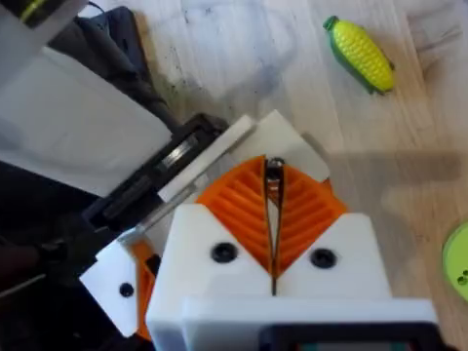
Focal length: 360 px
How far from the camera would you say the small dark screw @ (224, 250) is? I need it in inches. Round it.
6 inches.
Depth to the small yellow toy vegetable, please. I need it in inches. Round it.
14 inches.
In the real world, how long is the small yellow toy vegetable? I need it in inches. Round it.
4 inches.
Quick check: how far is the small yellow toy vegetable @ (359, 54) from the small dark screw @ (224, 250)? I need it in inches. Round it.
11 inches.
